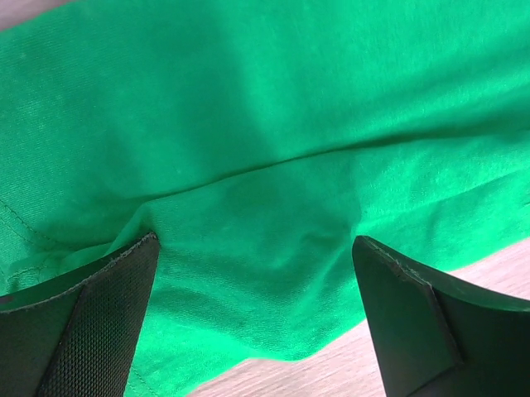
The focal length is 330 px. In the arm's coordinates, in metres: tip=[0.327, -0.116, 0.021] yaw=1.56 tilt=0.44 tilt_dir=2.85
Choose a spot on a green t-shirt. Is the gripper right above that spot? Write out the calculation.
Green t-shirt: pixel (262, 132)
Going straight down, the gripper lands at: (257, 236)
Gap right in the picture ≈ 0.002 m
Gap up in the picture ≈ 0.047 m
Picture right, in the arm's axes = (cos(yaw), sin(yaw)) = (cos(1.56), sin(1.56)) = (0.011, 1.000)
Picture up, in the arm's axes = (-sin(yaw), cos(yaw)) = (-1.000, 0.011)
Move = gap right × picture right + gap up × picture up = 0.002 × (0.011, 1.000) + 0.047 × (-1.000, 0.011) = (-0.047, 0.003) m
New position = tip + move = (0.327, -0.116) + (-0.047, 0.003) = (0.280, -0.113) m
Length of the move = √((-0.047)² + 0.003²) = 0.047 m
Lined up (within 0.02 m)? 0.047 ≥ 0.02, so no
